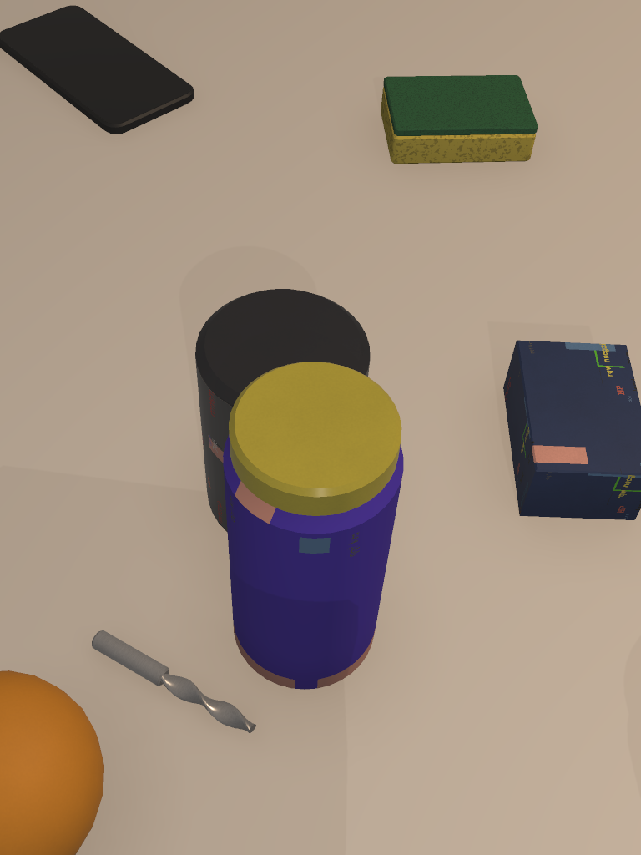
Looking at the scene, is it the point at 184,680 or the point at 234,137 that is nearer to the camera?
the point at 184,680

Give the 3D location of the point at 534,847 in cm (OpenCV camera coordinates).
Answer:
(8.6, 16.9, 39.9)

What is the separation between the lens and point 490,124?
66.0 centimetres

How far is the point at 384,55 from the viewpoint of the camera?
76.1cm

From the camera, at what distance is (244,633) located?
41.7 cm

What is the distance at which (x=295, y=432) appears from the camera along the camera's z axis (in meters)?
0.334

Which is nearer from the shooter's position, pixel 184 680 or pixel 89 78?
pixel 184 680

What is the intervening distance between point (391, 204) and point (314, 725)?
14.07 inches

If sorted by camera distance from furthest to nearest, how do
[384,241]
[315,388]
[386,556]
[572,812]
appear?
[384,241] > [572,812] > [386,556] > [315,388]

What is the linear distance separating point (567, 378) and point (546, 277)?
126mm

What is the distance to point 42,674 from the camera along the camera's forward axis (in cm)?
43.6

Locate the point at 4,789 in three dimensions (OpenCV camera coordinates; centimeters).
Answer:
(-10.7, 12.2, 33.5)

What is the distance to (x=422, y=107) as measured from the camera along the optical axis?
2.195 ft

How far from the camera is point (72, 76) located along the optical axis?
712 mm

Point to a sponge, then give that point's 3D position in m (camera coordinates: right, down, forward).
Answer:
(457, 118), at (0.092, -0.206, 0.662)

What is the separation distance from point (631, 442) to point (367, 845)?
8.83 inches

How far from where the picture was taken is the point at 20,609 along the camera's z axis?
455 mm

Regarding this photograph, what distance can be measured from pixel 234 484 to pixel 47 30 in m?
0.547
